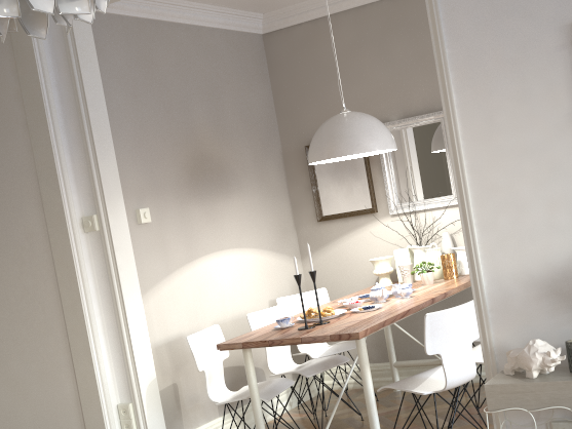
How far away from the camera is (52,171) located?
485cm

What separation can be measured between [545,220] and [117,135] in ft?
8.60

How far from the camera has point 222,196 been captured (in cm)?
605

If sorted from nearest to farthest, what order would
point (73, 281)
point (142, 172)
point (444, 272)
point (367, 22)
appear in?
point (73, 281) → point (142, 172) → point (444, 272) → point (367, 22)

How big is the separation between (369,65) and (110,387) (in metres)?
2.86

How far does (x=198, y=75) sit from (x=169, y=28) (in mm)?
362

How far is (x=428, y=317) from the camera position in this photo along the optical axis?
169 inches

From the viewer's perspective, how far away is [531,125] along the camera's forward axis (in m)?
3.66

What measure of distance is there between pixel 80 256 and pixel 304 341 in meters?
1.31

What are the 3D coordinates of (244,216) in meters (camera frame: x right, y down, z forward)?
(-0.28, 0.01, 6.24)

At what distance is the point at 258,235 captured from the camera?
634cm

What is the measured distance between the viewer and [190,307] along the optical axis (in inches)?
220

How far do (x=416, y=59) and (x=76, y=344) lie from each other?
2934 mm

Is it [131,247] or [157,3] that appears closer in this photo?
[131,247]

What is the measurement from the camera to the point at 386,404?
592cm

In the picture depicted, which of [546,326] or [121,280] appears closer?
[546,326]

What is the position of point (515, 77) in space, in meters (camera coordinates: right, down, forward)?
(0.92, -0.55, 3.67)

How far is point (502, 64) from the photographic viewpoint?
369 cm

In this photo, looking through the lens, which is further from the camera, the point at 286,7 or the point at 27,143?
the point at 286,7

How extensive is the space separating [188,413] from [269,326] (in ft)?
2.66

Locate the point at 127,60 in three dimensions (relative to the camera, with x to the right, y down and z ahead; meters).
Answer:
(-0.93, -0.91, 5.45)

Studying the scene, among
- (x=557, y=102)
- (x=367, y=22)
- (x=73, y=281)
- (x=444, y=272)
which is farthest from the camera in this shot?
(x=367, y=22)

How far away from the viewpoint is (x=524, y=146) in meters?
3.68
